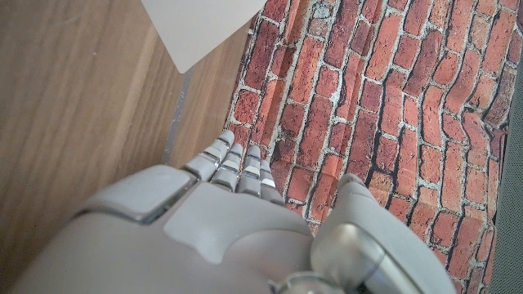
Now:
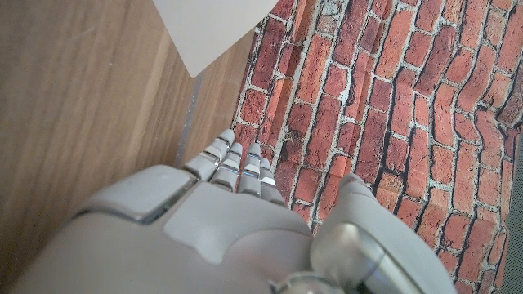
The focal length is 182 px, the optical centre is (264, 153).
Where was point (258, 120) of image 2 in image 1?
[251, 120]
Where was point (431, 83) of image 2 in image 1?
[420, 85]
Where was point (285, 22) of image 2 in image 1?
[278, 24]
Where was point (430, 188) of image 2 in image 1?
[419, 186]
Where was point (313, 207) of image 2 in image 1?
[305, 206]
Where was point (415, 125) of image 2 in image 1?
[404, 125]
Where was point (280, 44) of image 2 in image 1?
[273, 46]
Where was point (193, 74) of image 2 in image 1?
[181, 70]
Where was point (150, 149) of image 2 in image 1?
[137, 140]
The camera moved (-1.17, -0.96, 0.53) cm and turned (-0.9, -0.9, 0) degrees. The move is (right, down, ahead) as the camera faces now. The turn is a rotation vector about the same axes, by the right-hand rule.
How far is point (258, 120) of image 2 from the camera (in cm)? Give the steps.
In image 1: (251, 120)
Lens distortion: small
Without the rotation = (251, 120) rotated by (0.9, 0.9, 0) degrees = (254, 117)
Parallax in x = 254 − 258 = -4 px, too small to triangulate
Depth ≈ 50.4 cm
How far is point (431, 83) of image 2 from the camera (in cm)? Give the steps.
In image 1: (420, 85)
Lens distortion: small, but non-square pixels can throw off triangulation
Depth ≈ 54.0 cm
